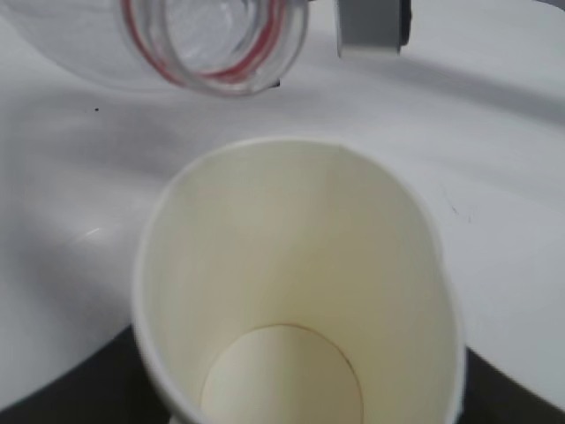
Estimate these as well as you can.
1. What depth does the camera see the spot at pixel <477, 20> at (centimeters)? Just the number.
45.5
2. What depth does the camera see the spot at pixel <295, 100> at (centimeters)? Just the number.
31.6
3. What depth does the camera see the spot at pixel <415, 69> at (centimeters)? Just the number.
37.7
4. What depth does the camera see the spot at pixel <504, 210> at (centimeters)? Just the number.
27.9
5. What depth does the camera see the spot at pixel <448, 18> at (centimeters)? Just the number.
44.8
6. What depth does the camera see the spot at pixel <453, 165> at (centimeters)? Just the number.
29.9
